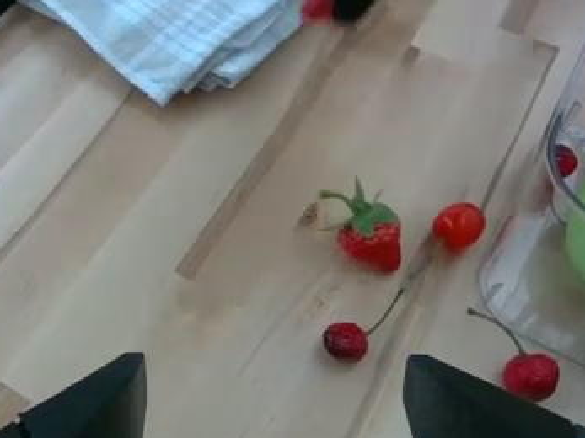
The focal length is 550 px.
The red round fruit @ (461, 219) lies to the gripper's right.
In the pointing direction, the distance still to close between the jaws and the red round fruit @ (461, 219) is 18.1 cm.
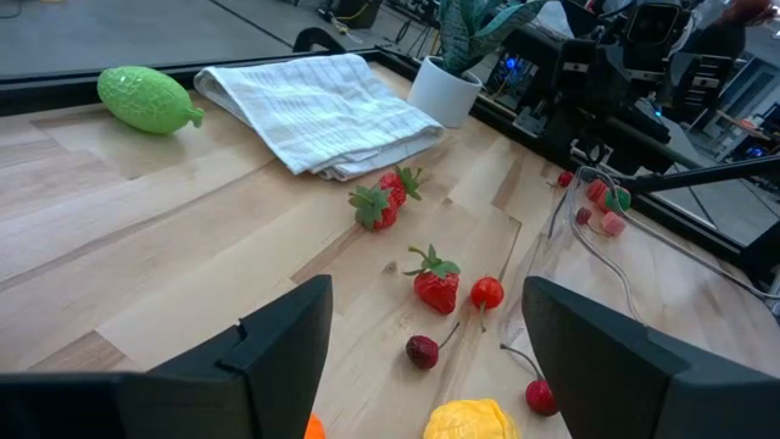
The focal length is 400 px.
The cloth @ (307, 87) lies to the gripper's left.
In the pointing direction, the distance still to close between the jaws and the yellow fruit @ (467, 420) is 5.2 cm.
